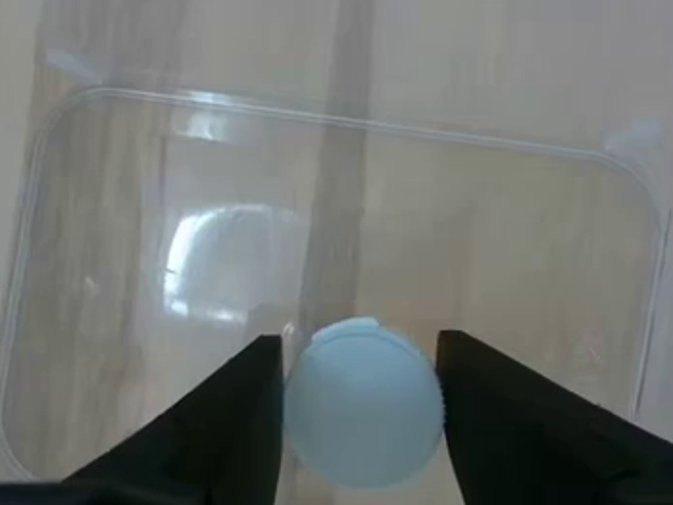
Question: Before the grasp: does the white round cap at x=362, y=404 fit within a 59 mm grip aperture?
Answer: yes

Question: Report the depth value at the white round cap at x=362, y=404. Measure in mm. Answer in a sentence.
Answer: The camera is 102 mm from the white round cap at x=362, y=404.

